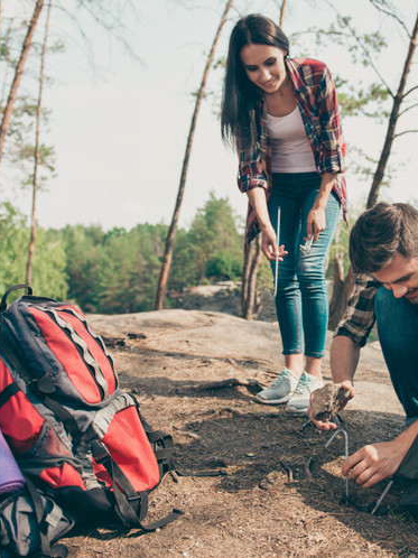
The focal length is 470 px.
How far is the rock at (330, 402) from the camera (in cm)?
199.9
